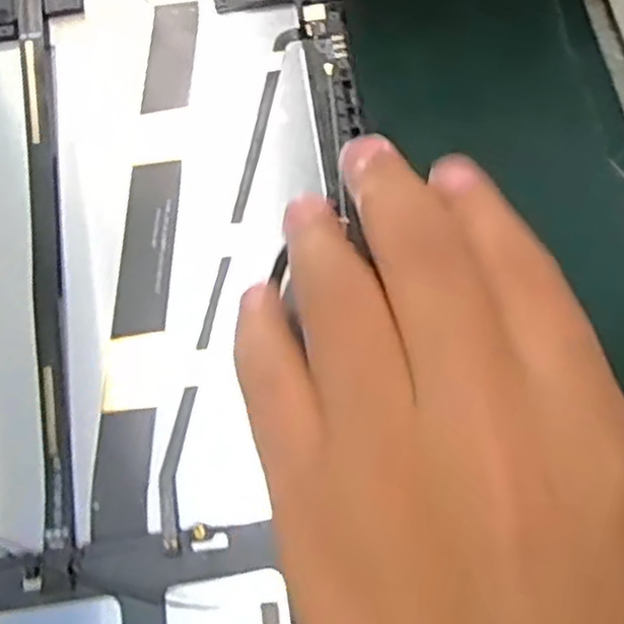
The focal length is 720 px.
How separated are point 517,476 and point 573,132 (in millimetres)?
144

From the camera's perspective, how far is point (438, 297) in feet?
0.41

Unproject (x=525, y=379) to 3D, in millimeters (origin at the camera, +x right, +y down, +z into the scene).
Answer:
(35, 10, 123)

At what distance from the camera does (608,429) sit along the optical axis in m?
0.12

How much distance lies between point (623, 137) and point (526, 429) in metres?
0.14

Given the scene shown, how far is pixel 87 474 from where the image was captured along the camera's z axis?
0.18m

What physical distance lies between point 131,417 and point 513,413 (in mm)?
103

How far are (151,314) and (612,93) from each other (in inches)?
6.13

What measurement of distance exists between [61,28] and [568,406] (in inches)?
6.61

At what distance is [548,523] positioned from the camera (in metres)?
0.11

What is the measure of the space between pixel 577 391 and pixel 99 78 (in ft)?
0.49

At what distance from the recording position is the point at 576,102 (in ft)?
0.72

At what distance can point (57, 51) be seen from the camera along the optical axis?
0.20 m

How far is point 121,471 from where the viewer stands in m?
0.18

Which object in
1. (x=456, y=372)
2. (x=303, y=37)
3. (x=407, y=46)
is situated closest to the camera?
(x=456, y=372)

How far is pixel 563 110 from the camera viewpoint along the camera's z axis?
22.2 cm

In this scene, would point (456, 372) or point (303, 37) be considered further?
point (303, 37)

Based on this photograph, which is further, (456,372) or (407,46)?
(407,46)

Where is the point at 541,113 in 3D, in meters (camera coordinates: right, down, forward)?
(0.072, -0.064, 0.224)

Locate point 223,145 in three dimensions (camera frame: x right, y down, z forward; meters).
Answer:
(-0.025, -0.047, 0.195)

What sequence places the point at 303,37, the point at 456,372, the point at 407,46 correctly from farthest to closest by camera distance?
1. the point at 407,46
2. the point at 303,37
3. the point at 456,372

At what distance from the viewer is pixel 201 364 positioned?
0.610 feet
